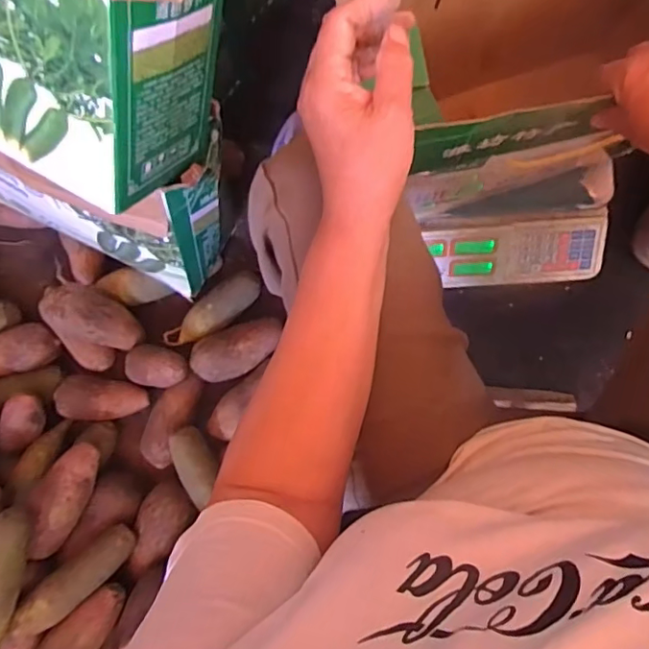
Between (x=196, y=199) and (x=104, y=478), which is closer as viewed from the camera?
(x=196, y=199)

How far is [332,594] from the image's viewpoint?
27.4cm

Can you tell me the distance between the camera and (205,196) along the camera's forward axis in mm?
598

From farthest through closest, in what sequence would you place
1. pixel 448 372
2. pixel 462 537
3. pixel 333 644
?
pixel 448 372, pixel 462 537, pixel 333 644

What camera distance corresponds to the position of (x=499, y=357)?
812 millimetres

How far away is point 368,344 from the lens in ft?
1.18

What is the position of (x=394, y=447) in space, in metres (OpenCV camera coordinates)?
(0.054, 0.095, 0.415)

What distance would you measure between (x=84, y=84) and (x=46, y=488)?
51.9 centimetres

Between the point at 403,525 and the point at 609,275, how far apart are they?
60.8 cm

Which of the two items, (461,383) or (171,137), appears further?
(171,137)

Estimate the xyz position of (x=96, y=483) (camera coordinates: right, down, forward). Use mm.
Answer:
(-310, 217, 753)

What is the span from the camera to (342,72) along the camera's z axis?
0.30m

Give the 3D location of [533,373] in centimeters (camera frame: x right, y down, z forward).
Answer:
(31.3, 7.4, 80.6)

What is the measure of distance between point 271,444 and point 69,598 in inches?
20.14

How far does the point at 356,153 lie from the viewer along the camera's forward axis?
302 mm

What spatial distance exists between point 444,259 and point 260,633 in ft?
1.95

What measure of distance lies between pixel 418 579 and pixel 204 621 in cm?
10.7

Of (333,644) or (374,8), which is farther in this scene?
(374,8)

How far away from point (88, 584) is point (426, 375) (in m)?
0.55

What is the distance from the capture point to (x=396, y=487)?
423 millimetres

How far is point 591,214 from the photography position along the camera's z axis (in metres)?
0.73

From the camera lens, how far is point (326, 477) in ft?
1.21

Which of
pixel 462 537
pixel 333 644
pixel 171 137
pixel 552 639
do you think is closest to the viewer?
pixel 552 639
